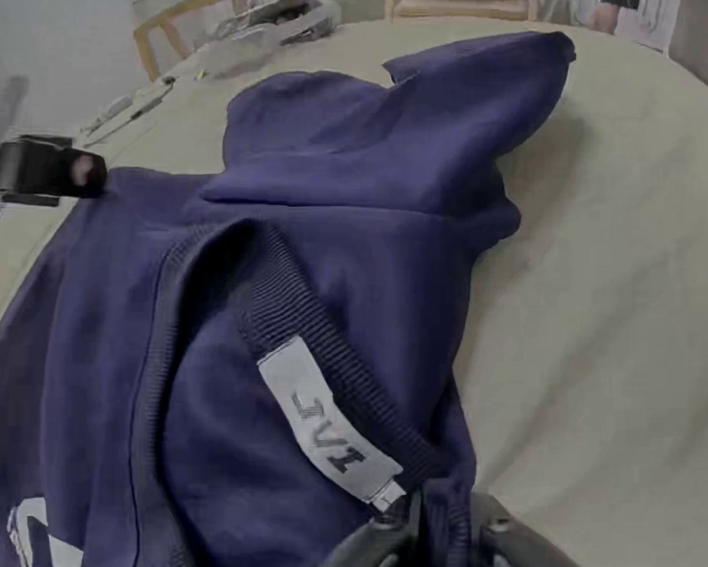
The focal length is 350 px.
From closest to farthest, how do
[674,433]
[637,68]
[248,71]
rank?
[674,433], [637,68], [248,71]

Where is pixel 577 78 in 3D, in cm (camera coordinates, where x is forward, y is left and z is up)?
(29.0, -21.5, 23.2)

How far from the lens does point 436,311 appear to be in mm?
125

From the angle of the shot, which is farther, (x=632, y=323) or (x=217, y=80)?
(x=217, y=80)

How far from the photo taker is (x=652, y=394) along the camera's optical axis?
90mm

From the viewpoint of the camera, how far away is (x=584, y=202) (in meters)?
0.159

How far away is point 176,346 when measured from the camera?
142mm

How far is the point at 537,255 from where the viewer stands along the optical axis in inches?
5.53

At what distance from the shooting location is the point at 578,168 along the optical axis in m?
0.179

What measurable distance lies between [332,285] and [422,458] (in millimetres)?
70

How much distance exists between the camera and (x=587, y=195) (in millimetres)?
162

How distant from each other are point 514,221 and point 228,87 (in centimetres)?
45.5

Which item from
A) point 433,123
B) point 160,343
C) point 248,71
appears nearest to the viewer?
point 160,343

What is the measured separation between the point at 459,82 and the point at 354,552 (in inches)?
8.34

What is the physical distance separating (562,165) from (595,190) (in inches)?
1.13

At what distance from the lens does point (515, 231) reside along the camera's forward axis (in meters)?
0.151

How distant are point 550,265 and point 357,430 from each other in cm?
10.4

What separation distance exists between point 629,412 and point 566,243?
0.270 feet

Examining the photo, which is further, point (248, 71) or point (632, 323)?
point (248, 71)

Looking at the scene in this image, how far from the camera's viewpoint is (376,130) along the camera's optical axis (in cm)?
19.0

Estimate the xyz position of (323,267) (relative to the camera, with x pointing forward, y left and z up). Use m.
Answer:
(0.141, 0.012, 0.006)

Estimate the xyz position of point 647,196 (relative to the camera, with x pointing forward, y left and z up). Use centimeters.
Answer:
(15.5, -16.4, 6.0)

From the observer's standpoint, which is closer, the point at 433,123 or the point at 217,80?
the point at 433,123
